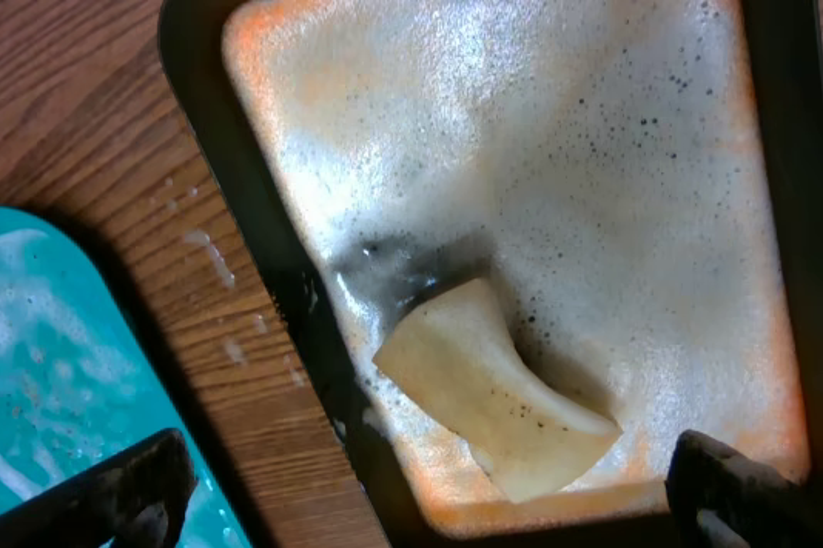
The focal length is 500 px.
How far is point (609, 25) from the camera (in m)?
0.168
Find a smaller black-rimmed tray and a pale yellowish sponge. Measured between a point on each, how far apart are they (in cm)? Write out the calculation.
Smaller black-rimmed tray: at (802, 231), depth ≈ 17.1 cm
Pale yellowish sponge: at (493, 393), depth ≈ 19.5 cm
Gap across the image ≈ 12.0 cm
Depth gap = 19.5 - 17.1 = 2.4 cm
Total distance = √(gap across the image² + depth gap²) = √(12.0² + 2.4²) = 12.2 cm
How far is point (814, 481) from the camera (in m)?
0.207
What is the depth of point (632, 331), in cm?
20.2
